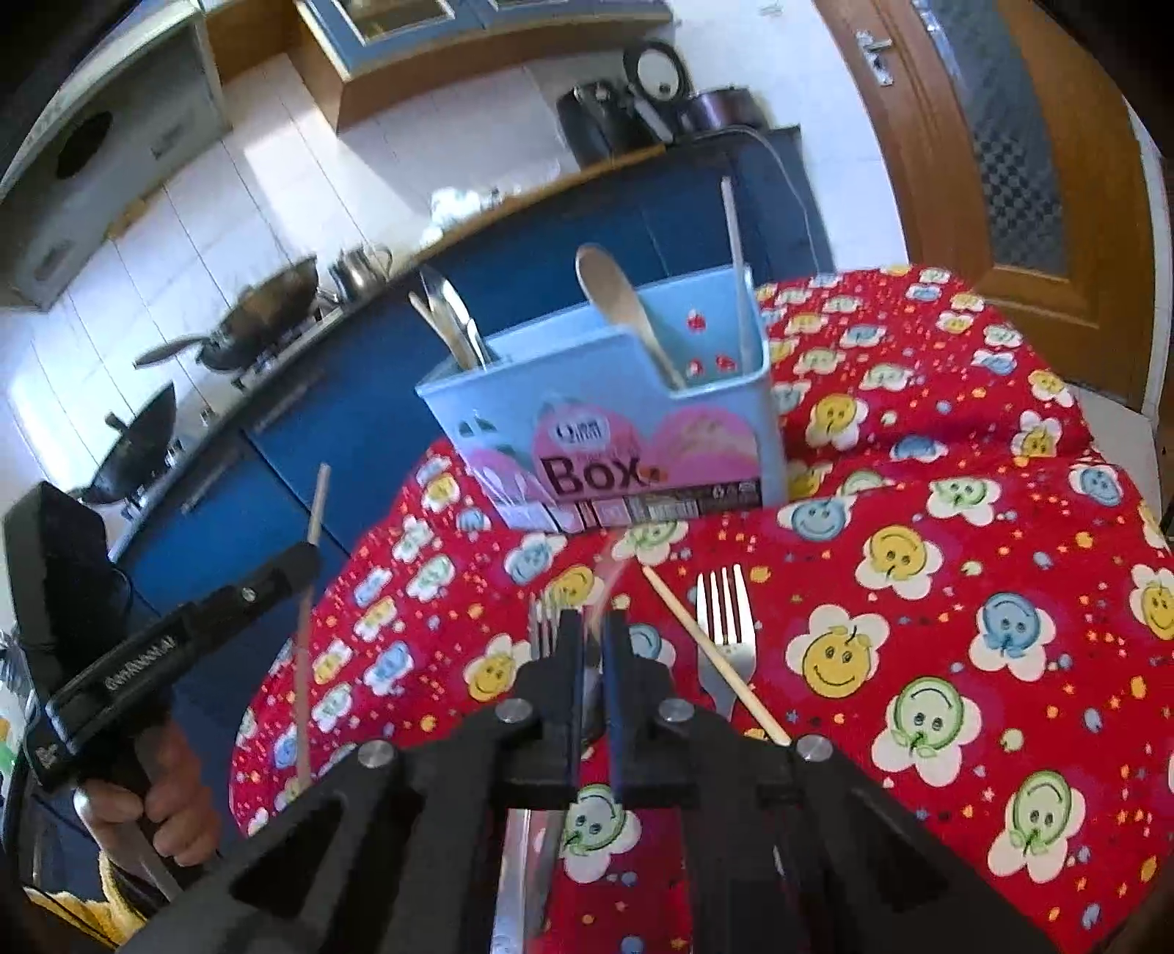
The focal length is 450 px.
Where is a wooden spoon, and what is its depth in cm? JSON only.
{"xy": [605, 282], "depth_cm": 21.1}
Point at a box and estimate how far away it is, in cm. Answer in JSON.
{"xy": [572, 432], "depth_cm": 21.9}
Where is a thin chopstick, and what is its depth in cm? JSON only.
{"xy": [674, 604], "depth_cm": 18.9}
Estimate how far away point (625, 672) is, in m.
0.094
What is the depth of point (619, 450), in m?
0.218
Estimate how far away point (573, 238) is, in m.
0.738
